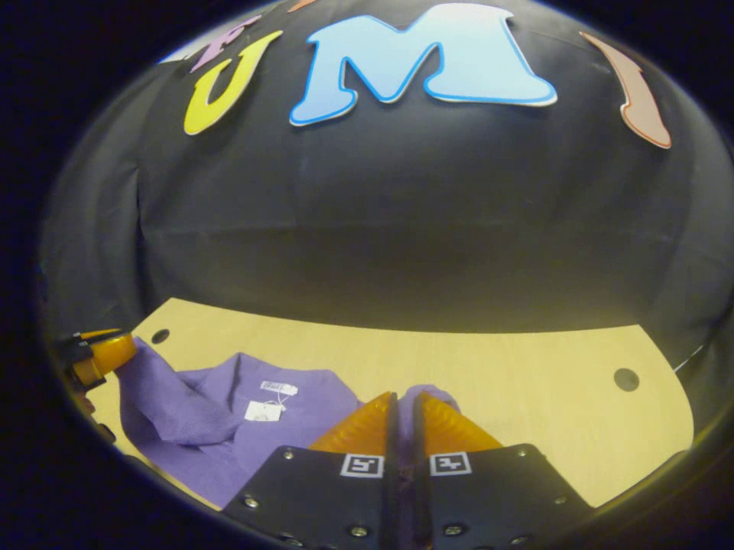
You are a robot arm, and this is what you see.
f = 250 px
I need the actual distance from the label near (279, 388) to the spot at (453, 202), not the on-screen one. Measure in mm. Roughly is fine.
330
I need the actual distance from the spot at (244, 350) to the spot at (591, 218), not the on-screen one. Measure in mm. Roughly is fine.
546
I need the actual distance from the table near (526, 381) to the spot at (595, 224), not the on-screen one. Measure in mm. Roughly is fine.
258
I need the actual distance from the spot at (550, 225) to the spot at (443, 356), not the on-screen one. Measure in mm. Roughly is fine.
243
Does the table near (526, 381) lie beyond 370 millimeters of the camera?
No
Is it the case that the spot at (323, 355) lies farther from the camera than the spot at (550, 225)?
Yes
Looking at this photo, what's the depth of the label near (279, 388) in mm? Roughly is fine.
257
